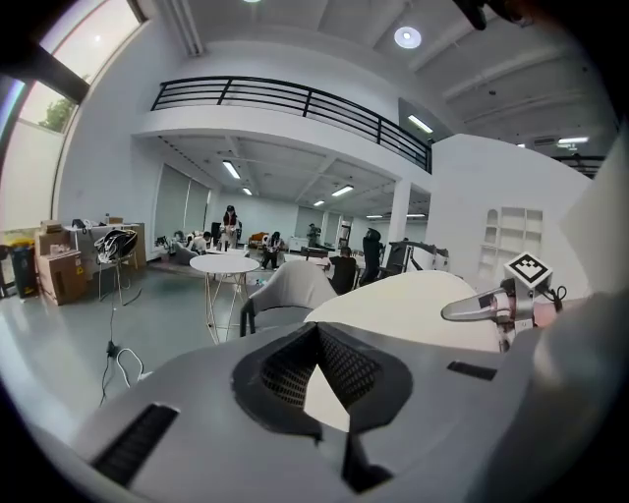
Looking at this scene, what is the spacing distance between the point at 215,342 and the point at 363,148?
3.267 meters

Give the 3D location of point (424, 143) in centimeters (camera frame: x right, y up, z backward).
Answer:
(269.9, 264.1, -266.6)

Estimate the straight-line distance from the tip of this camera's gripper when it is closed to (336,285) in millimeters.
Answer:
2435

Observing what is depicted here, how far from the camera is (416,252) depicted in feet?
6.232

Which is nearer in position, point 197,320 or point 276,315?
point 197,320

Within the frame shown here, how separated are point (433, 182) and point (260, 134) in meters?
3.689

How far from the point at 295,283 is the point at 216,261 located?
612mm

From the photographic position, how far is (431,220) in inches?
108.53

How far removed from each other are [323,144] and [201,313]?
2826mm

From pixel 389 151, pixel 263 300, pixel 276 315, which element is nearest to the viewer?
pixel 263 300

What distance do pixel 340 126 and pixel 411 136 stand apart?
1.828 m

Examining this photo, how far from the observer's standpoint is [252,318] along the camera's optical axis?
0.633 metres

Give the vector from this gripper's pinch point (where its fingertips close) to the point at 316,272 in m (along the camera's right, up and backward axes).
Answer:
(0.009, -0.070, -0.738)

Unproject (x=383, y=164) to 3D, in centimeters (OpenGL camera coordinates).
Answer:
(129.1, 160.9, -237.1)

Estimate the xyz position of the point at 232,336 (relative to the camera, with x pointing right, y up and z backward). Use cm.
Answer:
(-70.2, -73.7, -108.4)

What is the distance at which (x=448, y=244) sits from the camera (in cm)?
232.0

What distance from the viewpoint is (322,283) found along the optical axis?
32.51 inches

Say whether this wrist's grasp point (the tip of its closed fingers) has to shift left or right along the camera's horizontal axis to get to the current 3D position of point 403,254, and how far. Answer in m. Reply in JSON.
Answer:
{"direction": "right", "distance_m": 1.335}

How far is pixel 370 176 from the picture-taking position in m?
3.379

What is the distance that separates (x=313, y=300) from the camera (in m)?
0.831

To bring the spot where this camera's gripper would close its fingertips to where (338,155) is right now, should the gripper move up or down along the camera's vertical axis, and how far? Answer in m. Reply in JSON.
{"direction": "up", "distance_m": 1.726}

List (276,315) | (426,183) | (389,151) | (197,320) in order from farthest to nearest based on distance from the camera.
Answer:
(426,183), (389,151), (276,315), (197,320)

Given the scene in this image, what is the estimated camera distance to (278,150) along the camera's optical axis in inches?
109.15

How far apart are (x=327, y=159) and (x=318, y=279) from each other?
9.168 ft

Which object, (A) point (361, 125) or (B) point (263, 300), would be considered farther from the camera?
(A) point (361, 125)

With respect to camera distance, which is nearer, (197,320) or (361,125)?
(197,320)

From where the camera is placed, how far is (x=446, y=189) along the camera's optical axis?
239.0cm
